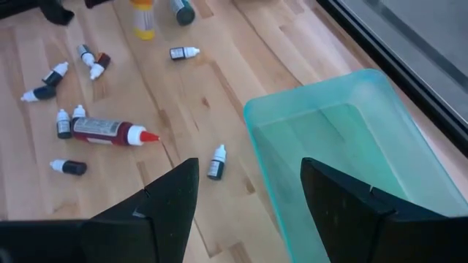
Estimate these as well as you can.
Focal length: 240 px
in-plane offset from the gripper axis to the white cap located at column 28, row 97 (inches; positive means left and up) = 13.4, -1.0
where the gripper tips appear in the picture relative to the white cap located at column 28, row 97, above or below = below
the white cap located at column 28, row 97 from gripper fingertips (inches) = 17.3
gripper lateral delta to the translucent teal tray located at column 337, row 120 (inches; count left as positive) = -5.6
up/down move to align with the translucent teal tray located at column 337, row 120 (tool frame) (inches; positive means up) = -2.1
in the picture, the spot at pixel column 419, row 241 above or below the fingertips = below
